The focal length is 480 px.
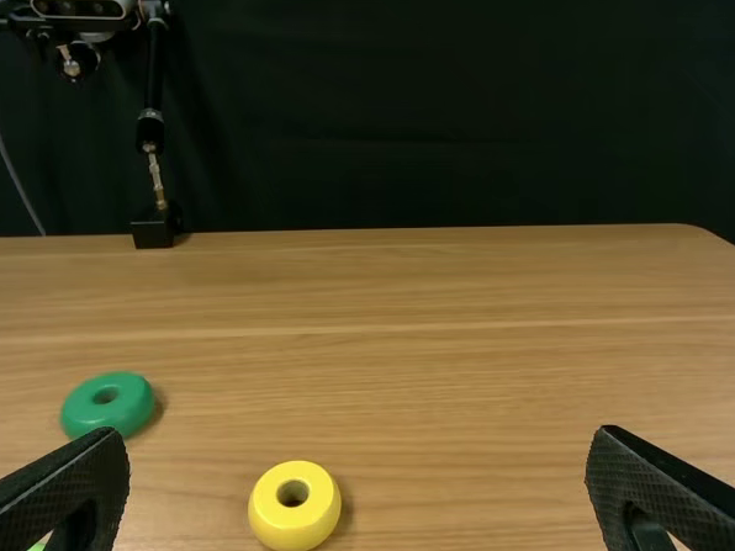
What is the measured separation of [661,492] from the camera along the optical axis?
0.072m

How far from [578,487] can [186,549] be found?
22.3 centimetres

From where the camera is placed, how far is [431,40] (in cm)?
64.0

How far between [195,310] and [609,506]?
423 millimetres

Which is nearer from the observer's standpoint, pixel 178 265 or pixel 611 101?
pixel 178 265

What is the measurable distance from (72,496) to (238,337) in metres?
0.344

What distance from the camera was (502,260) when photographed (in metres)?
0.550

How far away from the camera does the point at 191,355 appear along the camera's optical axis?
390 millimetres

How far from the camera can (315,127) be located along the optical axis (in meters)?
0.688

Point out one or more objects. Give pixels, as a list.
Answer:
- dark green ring (143, 407)
- yellow ring (294, 524)

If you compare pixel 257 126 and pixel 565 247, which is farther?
pixel 257 126

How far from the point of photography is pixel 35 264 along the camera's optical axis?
53.9 cm

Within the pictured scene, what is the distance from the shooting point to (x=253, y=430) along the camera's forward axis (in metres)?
0.318

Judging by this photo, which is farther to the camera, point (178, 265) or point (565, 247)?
point (565, 247)

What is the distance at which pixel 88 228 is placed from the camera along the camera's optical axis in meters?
0.710

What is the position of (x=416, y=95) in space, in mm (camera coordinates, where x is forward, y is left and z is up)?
(670, -68, 251)

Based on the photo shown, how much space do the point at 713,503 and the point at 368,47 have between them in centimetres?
67.3

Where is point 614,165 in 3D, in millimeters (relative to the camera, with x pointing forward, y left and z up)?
(715, -365, 162)
